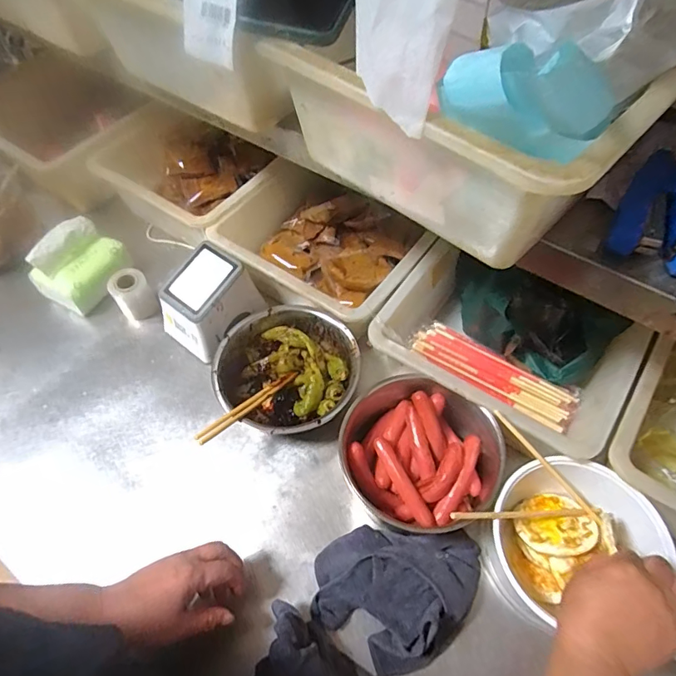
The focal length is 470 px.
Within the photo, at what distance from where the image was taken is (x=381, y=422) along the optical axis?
571 millimetres

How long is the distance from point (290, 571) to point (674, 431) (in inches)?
19.45

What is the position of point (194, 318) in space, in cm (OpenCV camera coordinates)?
(-19.1, -2.7, 62.7)

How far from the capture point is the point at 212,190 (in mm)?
807

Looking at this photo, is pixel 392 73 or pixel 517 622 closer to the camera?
pixel 392 73

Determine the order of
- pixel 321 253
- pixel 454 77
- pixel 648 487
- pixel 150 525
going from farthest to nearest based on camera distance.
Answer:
pixel 321 253 > pixel 150 525 > pixel 648 487 > pixel 454 77

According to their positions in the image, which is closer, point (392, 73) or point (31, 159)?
point (392, 73)

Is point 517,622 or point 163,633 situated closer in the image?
point 163,633

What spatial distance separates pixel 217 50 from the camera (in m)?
0.378

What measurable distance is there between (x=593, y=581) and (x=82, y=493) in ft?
1.838

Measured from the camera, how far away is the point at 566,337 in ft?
2.032

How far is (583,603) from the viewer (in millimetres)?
374

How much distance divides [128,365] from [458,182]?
549mm

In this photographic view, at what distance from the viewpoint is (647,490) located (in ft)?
1.482

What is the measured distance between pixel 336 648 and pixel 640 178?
0.518 m

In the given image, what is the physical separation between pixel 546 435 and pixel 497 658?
23.0 centimetres

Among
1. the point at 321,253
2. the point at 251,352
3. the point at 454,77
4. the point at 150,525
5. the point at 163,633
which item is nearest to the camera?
the point at 454,77

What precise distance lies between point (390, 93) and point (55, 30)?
0.519 meters

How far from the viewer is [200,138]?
85.0 cm

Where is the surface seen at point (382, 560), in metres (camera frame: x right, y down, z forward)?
(0.046, 0.233, 0.495)

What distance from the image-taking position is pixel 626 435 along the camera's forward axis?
0.486 meters

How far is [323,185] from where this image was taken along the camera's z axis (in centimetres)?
77.6

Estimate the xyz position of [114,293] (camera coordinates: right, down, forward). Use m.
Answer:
(-0.318, -0.063, 0.672)
